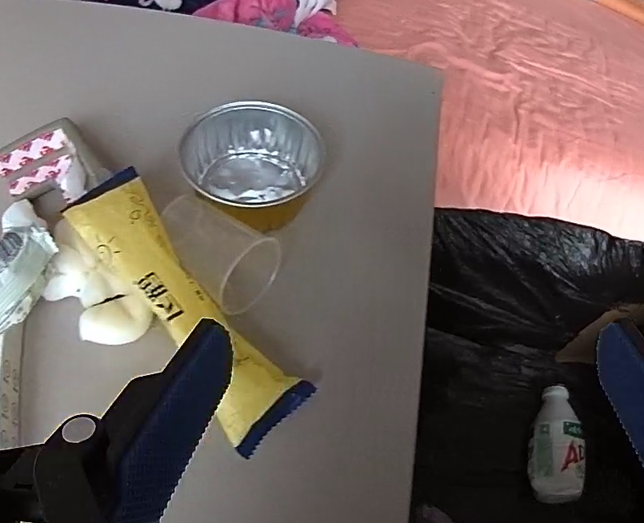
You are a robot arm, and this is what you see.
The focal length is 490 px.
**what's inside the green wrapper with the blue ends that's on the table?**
the wrapper with the blue ends is yellow, not green, and you can't see what's inside it.

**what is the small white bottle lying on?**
the black plastic bag

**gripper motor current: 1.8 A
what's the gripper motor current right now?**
the gripper motor current is 1.8 A.

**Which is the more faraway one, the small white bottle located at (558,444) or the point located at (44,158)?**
small white bottle

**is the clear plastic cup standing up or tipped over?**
tipped over on its side

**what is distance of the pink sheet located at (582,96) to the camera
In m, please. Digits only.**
0.912

